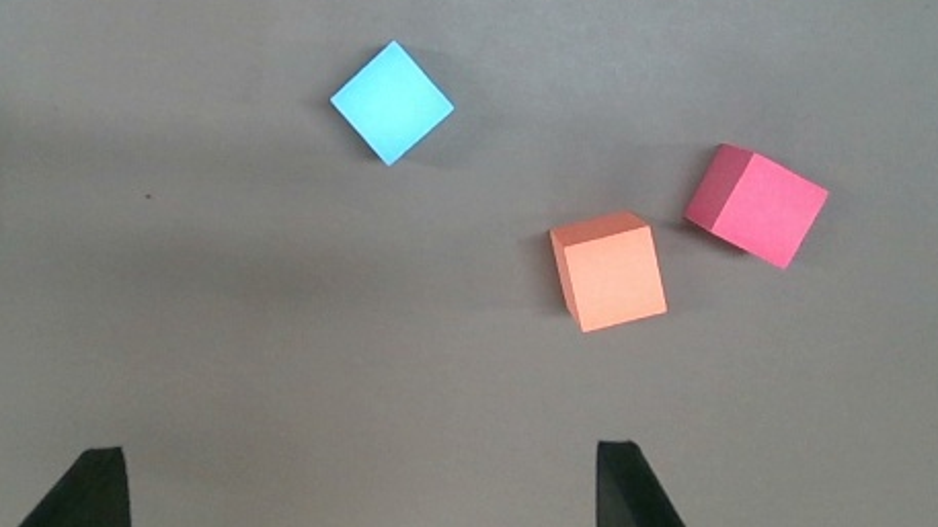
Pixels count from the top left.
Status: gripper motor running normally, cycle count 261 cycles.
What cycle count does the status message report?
The status message reports a count of 261 cycles.
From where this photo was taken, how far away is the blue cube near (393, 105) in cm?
52.8 centimetres
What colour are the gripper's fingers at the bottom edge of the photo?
Black
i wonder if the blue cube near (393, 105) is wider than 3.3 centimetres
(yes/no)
Yes
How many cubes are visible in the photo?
Three cubes
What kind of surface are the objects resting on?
A plain grey, flat surface
